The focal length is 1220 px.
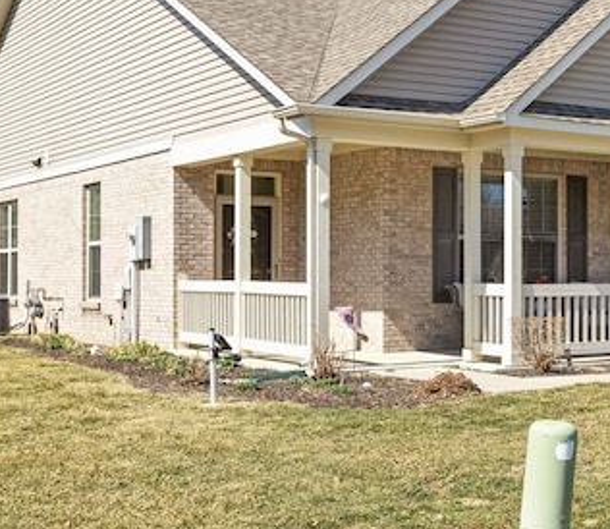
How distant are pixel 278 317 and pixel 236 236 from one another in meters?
1.52

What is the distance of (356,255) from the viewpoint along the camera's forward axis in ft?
57.1

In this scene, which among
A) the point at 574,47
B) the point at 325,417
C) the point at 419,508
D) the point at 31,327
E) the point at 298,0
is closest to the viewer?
the point at 419,508

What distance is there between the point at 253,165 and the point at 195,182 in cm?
94

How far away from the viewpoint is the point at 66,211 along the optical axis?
23.2 m

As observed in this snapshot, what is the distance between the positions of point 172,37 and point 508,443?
10647 mm

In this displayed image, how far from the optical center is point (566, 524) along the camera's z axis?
6568mm

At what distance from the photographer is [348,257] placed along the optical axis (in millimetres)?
17606

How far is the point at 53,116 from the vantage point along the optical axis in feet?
79.7

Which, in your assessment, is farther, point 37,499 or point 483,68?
point 483,68

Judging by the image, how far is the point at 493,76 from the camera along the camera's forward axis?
54.6 feet

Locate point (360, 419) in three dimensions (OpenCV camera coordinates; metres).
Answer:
(0.53, 1.48, 11.70)

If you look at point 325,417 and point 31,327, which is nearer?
point 325,417

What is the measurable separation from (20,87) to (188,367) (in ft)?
41.1

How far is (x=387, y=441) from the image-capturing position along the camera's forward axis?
10660mm

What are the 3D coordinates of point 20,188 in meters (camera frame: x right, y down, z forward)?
(-5.98, -1.62, 25.95)

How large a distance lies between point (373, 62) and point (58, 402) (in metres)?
5.70

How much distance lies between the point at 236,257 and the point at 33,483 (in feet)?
26.7

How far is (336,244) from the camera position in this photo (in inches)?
707

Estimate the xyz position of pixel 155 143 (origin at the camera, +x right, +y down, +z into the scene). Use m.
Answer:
(-2.38, -1.93, 19.46)

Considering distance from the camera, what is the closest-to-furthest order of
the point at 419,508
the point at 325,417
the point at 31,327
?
the point at 419,508, the point at 325,417, the point at 31,327

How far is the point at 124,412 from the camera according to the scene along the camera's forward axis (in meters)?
12.7

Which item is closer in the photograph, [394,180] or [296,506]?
[296,506]
